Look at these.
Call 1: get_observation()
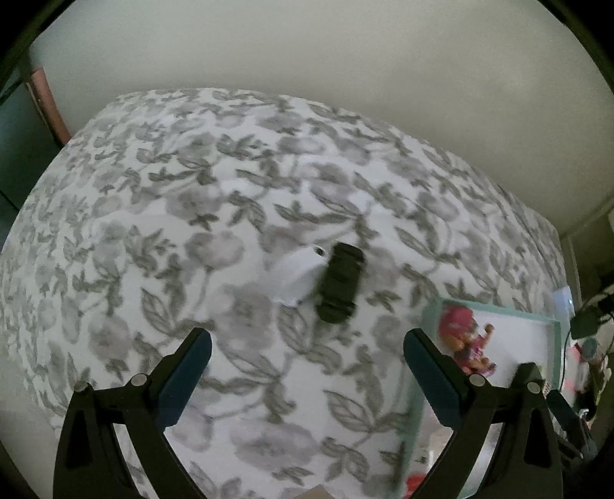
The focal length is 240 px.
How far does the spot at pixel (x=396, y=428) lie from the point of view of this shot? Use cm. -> 17.7 centimetres.
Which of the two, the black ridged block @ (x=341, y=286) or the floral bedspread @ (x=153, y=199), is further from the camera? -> The floral bedspread.
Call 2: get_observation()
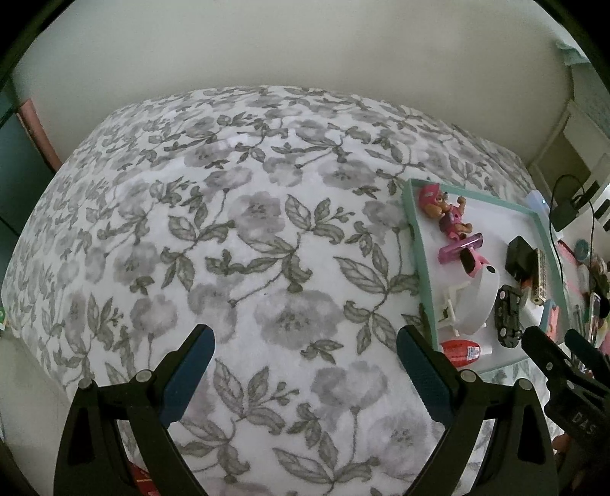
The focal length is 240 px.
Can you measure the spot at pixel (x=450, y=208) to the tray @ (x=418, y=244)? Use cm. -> 7.3 centimetres.
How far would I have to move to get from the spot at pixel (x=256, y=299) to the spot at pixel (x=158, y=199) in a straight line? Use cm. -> 20.5 centimetres.
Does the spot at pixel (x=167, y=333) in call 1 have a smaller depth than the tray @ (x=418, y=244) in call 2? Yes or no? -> Yes.
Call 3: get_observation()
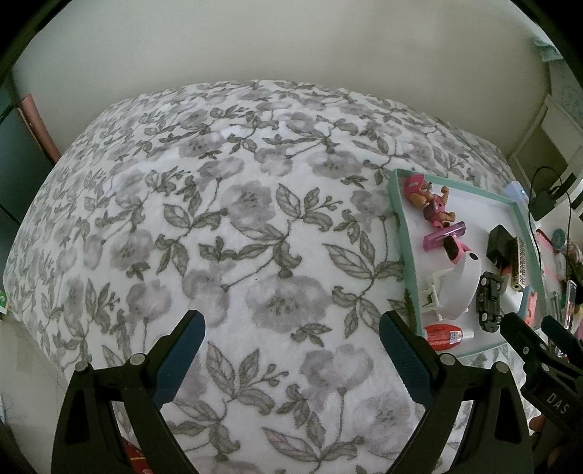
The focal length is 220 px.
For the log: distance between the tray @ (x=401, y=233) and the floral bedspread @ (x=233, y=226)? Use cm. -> 18.9 centimetres.
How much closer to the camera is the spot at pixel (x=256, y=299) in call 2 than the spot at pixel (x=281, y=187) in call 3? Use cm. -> 5.2 centimetres.
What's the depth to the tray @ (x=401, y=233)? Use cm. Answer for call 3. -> 23.0 centimetres.
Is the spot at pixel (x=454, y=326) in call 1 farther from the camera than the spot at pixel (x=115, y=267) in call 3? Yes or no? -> No.
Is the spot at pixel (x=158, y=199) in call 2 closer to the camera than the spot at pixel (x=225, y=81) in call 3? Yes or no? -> Yes.
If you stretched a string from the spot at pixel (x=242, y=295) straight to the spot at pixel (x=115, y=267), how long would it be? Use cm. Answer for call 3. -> 17.7 centimetres.
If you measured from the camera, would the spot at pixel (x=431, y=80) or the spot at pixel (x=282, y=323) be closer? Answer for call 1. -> The spot at pixel (x=282, y=323).
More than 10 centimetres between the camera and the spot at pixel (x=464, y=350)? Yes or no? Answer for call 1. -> Yes.
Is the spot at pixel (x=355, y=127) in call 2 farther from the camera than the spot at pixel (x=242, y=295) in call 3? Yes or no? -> Yes.
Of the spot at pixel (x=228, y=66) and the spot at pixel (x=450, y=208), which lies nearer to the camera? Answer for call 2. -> The spot at pixel (x=450, y=208).
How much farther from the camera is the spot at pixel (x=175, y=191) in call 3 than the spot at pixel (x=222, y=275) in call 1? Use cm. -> 4.6 centimetres.
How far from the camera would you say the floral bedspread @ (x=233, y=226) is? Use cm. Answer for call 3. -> 24.6 centimetres.
